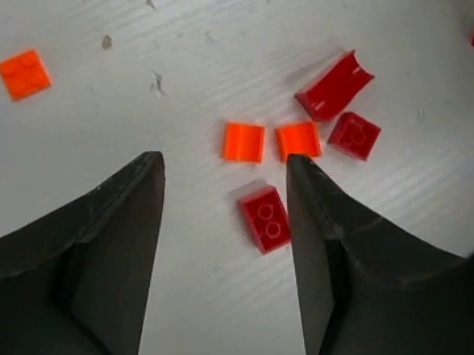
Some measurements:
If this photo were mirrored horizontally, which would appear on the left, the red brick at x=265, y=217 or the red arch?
the red arch

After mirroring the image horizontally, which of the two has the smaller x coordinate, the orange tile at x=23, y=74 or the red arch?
the red arch

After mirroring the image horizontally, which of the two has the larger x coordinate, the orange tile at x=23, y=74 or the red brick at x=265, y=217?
the orange tile

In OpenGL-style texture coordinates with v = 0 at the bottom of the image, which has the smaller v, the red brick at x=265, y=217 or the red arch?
the red brick

